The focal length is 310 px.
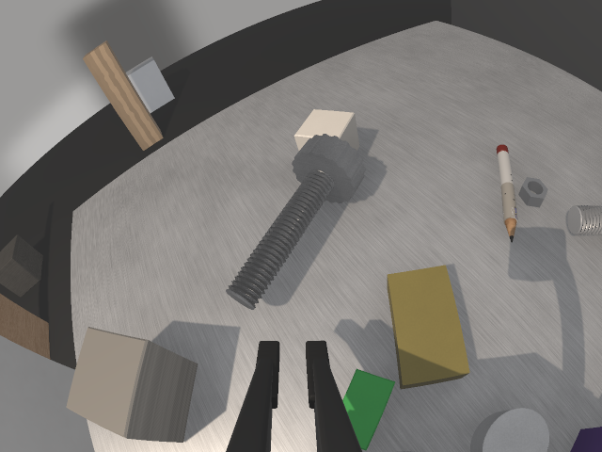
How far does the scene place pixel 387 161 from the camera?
9.34 inches

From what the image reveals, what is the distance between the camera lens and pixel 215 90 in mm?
2574

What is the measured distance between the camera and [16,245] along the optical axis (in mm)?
1558

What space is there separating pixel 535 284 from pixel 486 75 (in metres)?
0.261

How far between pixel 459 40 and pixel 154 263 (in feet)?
1.569

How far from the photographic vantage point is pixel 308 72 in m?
0.365

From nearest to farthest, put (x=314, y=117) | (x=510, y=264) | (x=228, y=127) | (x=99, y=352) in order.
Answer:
(x=99, y=352), (x=510, y=264), (x=314, y=117), (x=228, y=127)

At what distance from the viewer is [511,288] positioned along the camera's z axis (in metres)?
0.153

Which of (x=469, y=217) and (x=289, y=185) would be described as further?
(x=289, y=185)

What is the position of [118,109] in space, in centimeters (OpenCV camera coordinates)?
(-137.1, -87.0, 192.7)

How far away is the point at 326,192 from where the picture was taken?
0.201m

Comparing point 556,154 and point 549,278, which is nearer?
point 549,278

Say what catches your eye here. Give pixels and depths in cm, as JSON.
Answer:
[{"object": "bolt", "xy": [324, 177], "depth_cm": 19.9}, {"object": "pen", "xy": [507, 190], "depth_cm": 18.2}, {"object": "nut", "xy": [535, 188], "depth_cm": 18.3}, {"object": "cube", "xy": [329, 126], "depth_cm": 22.2}, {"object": "cylinder", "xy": [512, 432], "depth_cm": 9.3}, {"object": "block", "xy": [367, 404], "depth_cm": 12.3}]

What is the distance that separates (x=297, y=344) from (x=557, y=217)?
19.9cm

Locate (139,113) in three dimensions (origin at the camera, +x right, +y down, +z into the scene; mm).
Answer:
(-1237, -862, 2044)

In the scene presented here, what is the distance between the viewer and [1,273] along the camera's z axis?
1.448 m

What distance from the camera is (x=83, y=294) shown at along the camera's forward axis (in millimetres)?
233

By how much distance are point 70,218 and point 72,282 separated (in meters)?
2.412
